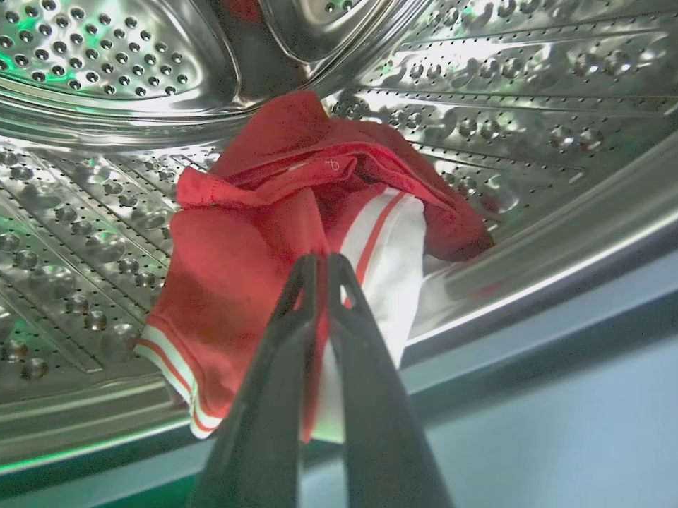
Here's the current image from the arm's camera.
camera to the point at 167,469 distance pls
Use cm.
13.8 cm
Looking at this photo, what's the depth of the point at 631,219 (cm)?
13.0 cm
Which is the more distant of the point at 429,329 and the point at 627,271?
the point at 429,329
Give the depth of the point at 504,369 relative to the camera. Use cm.
14.8 cm
How far does the camera sit from the point at 139,463 (cm)?
13.5 cm
how far away is the point at 429,329 from the point at 167,469
Use cm.
12.4 cm
Compute the norm of the vector from the point at 504,369 to the point at 97,403. Use cm.
16.8 cm
Quick one: depth of the point at 97,403 (cm)?
13.8 cm
